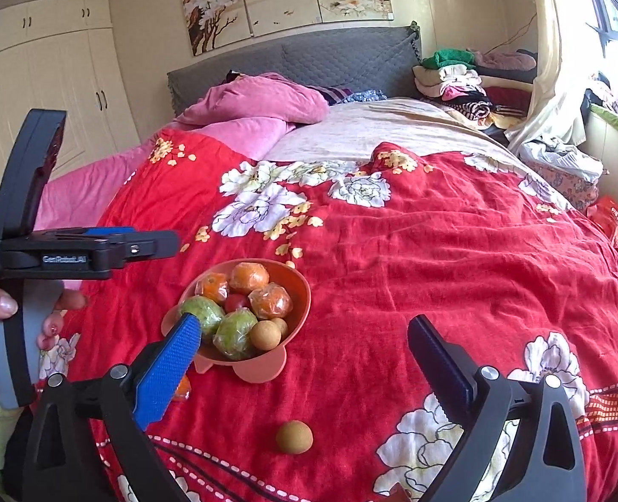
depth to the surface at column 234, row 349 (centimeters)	20
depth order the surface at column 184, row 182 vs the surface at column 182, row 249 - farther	surface at column 184, row 182
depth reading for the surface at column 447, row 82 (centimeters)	117
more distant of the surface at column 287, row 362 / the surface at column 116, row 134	surface at column 116, row 134
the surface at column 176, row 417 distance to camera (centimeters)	18
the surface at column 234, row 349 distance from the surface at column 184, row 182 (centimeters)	39
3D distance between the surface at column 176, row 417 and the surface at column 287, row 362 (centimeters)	12
